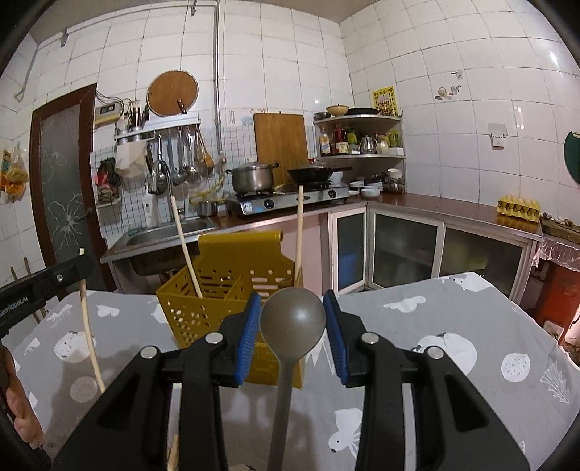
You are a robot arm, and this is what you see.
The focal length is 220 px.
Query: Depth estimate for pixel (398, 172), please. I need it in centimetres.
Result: I'd estimate 160.2 cm.
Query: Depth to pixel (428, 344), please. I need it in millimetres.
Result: Roughly 241 mm.
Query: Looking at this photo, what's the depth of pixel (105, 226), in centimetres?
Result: Its depth is about 112.1 cm.
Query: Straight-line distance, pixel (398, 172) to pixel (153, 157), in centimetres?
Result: Around 180.9 cm, point to point.
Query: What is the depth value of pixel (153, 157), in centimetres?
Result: It's roughly 117.4 cm from the lens.
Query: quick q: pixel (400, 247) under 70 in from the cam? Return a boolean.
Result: true
